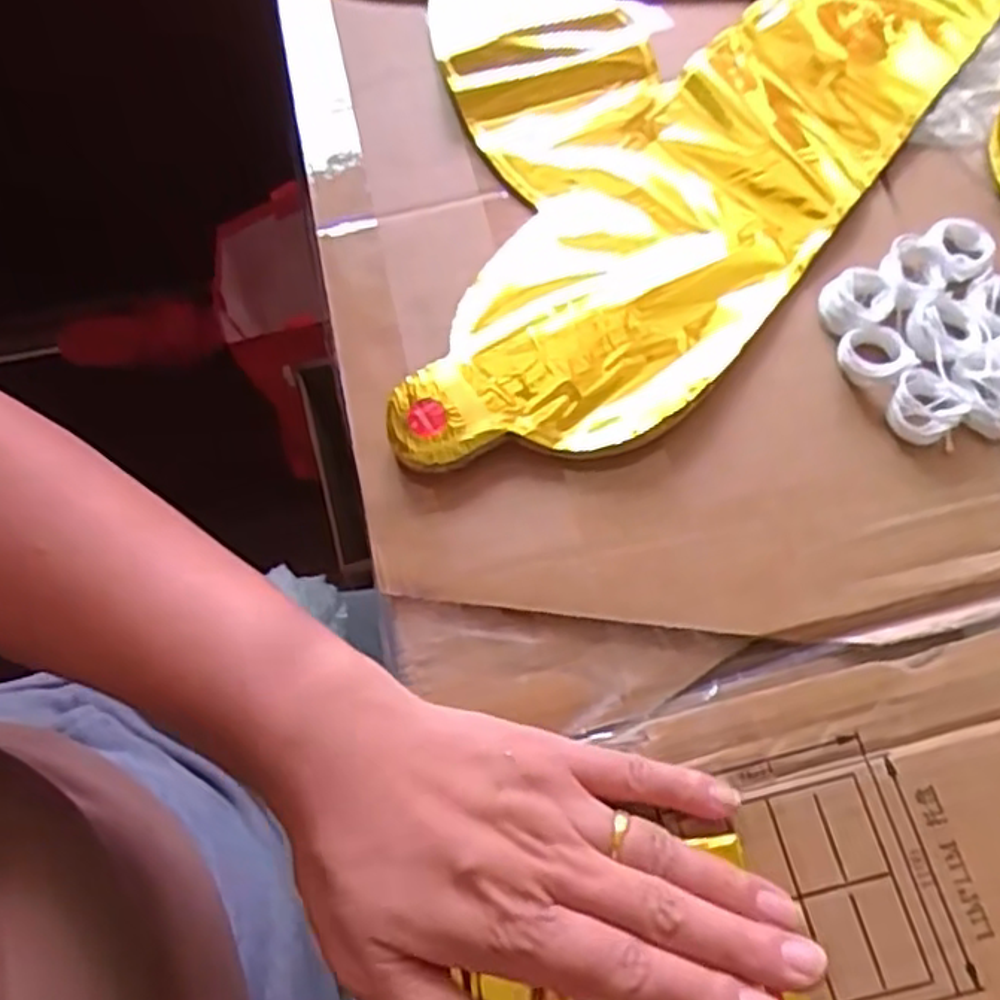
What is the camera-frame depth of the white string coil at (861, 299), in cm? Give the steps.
Edges: (817, 303), (896, 303)
Actual size parallel to the image plane ≈ 3.2 cm
Apparent size = 896 − 817 = 79 px
Focal length ≈ 890 px
Depth = focal length × actual size / apparent size = 890 × 3.2 / 79 = 36.1 cm
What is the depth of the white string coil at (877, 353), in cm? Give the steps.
Edges: (849, 330), (895, 383)
Actual size parallel to the image plane ≈ 2.8 cm
Apparent size = √((895 − 849)² + (383 − 330)²) = 70 px
Depth = focal length × actual size / apparent size = 890 × 2.8 / 70 = 35.6 cm
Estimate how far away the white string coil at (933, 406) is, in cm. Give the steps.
Edges: (898, 377), (964, 421)
Actual size parallel to the image plane ≈ 3.1 cm
Apparent size = √((964 − 898)² + (421 − 377)²) = 79 px
Depth = focal length × actual size / apparent size = 890 × 3.1 / 79 = 34.9 cm
